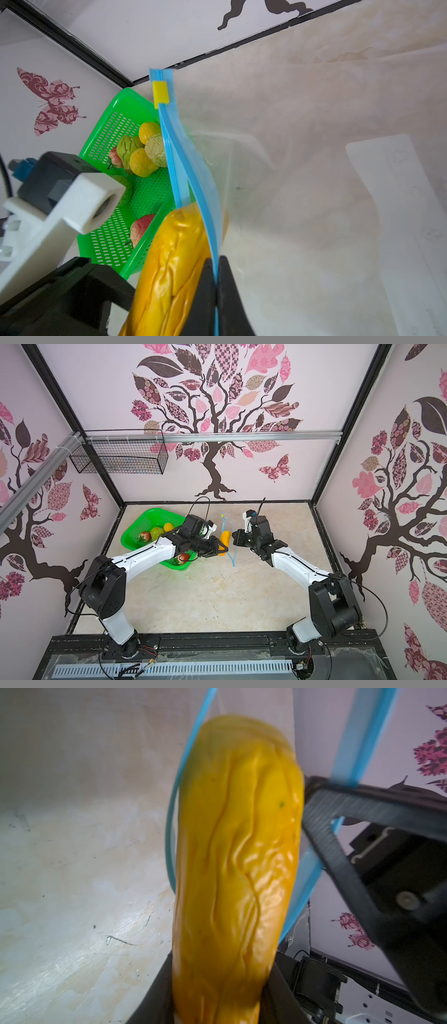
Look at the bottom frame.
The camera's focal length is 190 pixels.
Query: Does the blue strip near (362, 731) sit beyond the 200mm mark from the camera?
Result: Nope
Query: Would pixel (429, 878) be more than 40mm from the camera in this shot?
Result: Yep
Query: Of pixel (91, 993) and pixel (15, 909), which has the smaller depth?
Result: Pixel (15, 909)
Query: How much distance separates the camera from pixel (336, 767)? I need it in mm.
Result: 77mm
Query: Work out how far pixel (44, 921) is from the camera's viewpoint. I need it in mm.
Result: 146mm
